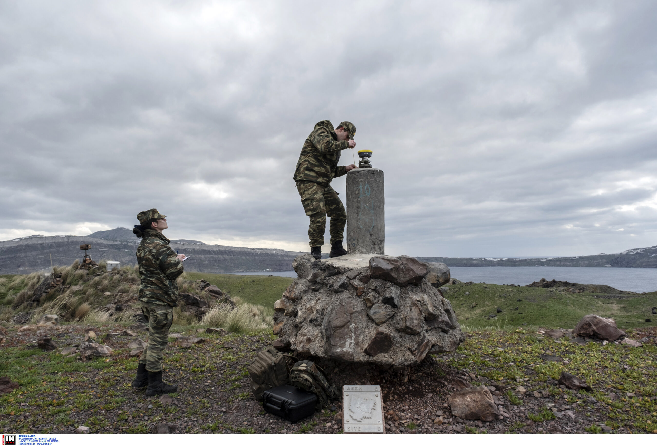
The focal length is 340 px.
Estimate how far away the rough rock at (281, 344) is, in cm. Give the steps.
Endpoints: (272, 345), (291, 345)
True size ~ 31.1 cm
Size in the image = 291 - 272 = 19 px
Distance from the camera = focal length * true size / size in the image = 340 * 31.1 / 19 = 556.5 cm
